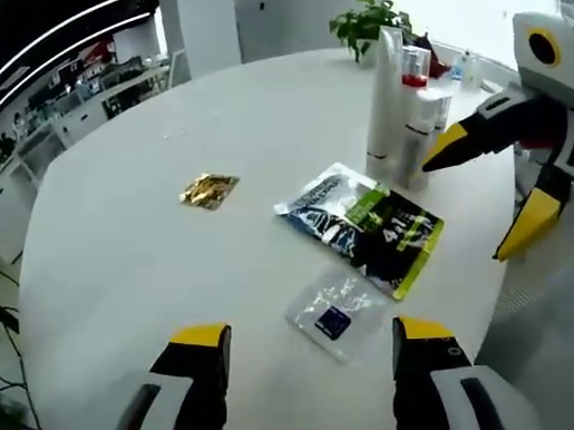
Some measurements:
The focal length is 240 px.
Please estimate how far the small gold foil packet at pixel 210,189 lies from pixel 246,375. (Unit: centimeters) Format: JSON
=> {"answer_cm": 23.1}
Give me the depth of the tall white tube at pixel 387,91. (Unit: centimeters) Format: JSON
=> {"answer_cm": 20.5}
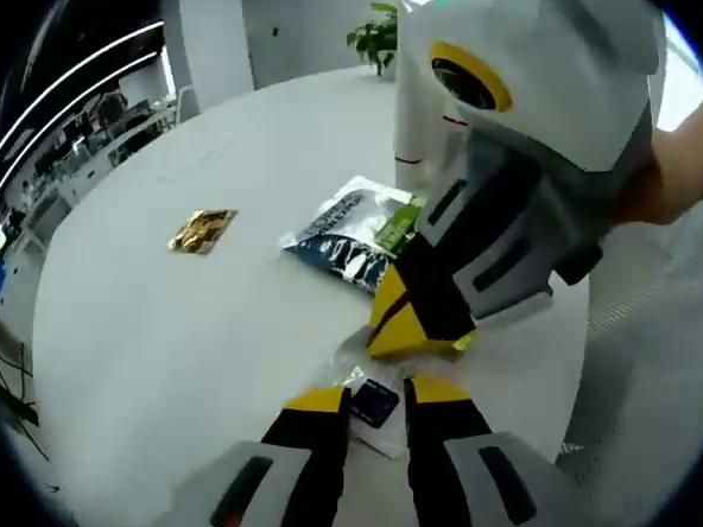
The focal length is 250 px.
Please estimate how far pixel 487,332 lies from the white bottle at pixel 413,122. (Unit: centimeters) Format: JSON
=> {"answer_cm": 17.5}
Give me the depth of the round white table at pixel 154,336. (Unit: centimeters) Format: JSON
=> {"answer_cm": 15.2}
